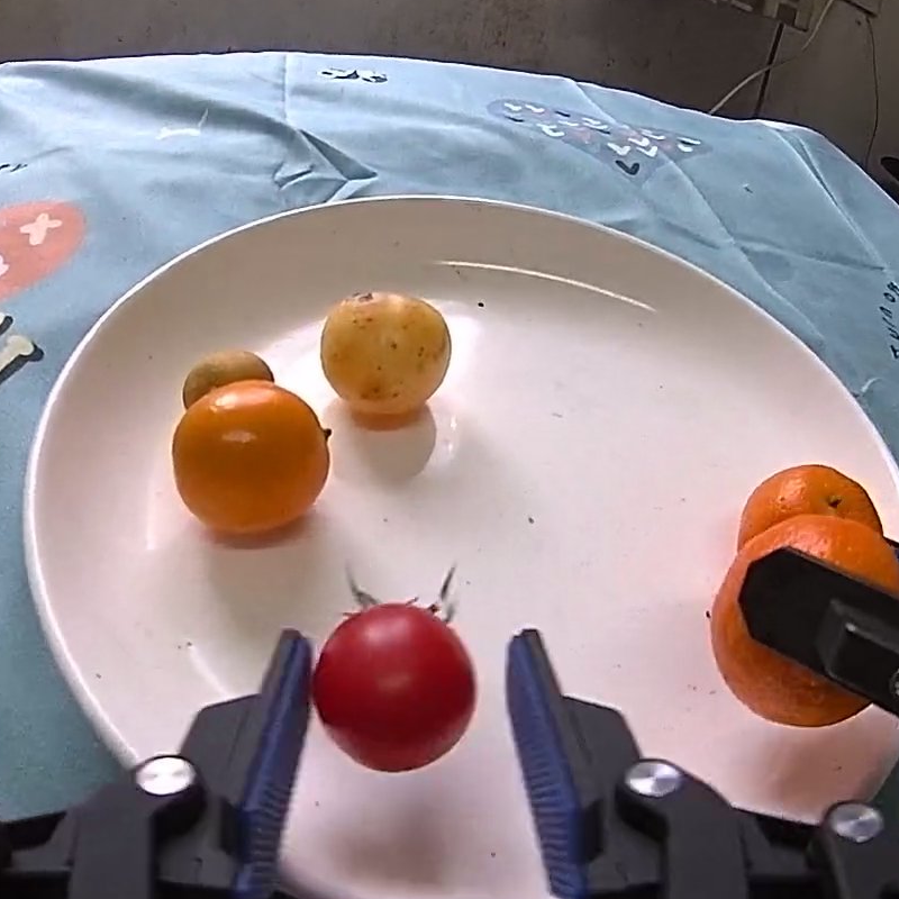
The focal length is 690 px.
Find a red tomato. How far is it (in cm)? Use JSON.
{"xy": [396, 687], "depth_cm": 11.0}
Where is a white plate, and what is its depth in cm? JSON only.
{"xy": [632, 389], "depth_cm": 23.4}
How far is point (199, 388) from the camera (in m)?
0.186
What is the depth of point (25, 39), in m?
0.750
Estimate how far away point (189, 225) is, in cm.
26.6
